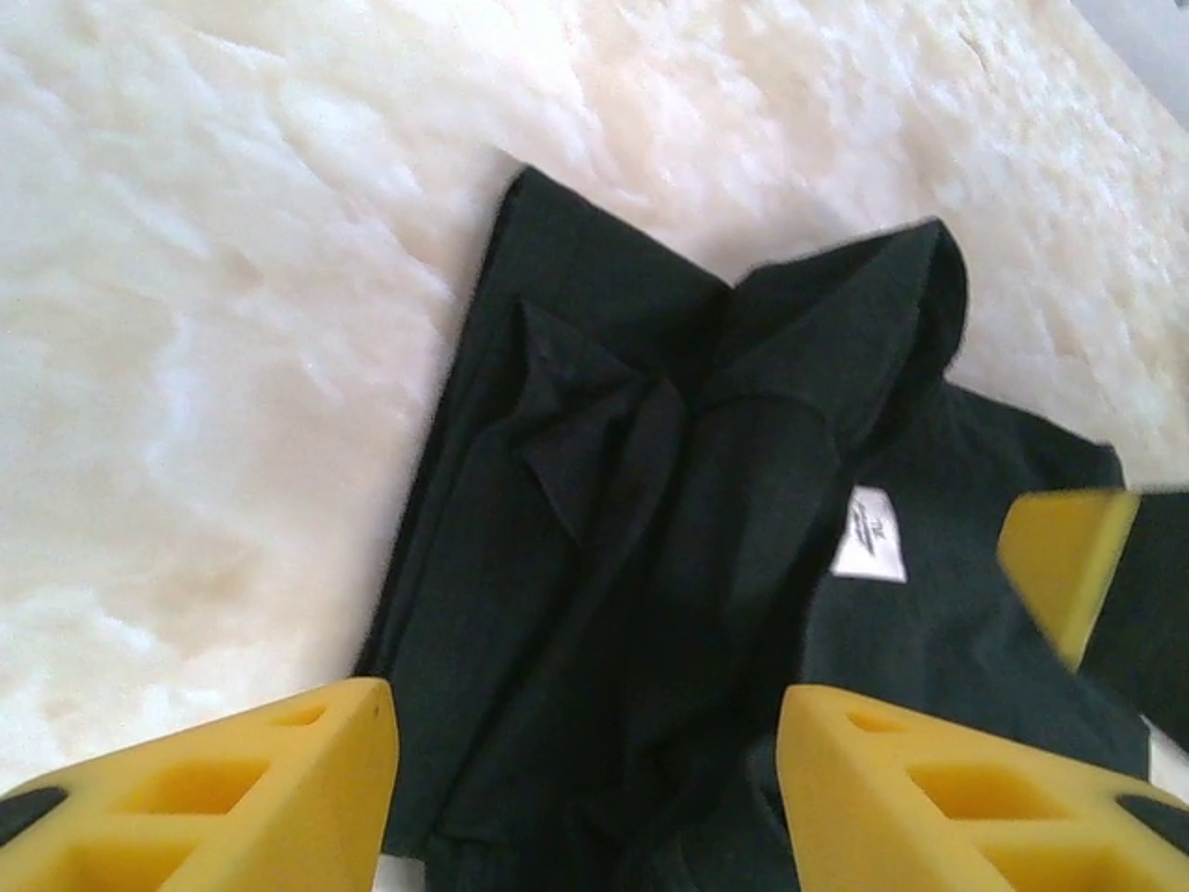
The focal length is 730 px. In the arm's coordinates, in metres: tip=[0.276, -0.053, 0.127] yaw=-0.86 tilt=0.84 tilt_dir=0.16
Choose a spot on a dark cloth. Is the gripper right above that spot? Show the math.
Dark cloth: pixel (608, 595)
Going straight down, the gripper lands at: (368, 672)
Offset right in the picture ≈ 0.059 m
Offset up in the picture ≈ 0.020 m
Picture right, in the arm's axes = (cos(yaw), sin(yaw)) = (cos(-0.86), sin(-0.86)) = (0.652, -0.758)
Picture up, in the arm's axes = (-sin(yaw), cos(yaw)) = (0.758, 0.652)
Move = offset right × picture right + offset up × picture up = 0.059 × (0.652, -0.758) + 0.020 × (0.758, 0.652) = (0.054, -0.032) m
Goal = tip + move = (0.276, -0.053) + (0.054, -0.032) = (0.330, -0.085) m
Length of the move = √(0.054² + (-0.032)²) = 0.063 m
Lined up (within 0.02 m)? 0.063 ≥ 0.02, so no
